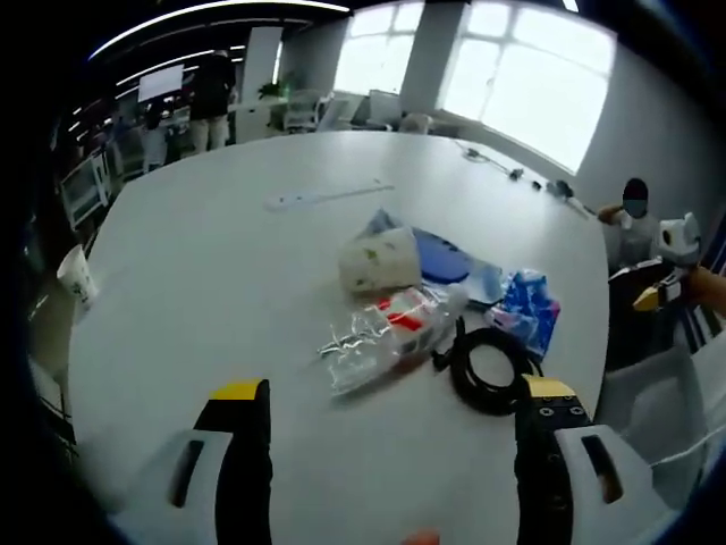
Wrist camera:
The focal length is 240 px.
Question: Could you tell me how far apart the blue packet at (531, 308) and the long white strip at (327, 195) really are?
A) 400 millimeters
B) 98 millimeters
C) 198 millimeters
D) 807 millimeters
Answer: A)

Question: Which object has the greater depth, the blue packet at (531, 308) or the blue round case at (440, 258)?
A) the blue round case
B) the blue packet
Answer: A)

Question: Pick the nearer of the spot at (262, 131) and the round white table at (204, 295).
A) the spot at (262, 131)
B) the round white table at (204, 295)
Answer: B)

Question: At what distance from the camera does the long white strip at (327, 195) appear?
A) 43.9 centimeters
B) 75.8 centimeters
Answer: A)

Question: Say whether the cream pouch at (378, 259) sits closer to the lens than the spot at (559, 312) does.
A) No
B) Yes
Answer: B)

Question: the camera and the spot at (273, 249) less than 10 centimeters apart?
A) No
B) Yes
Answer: A)

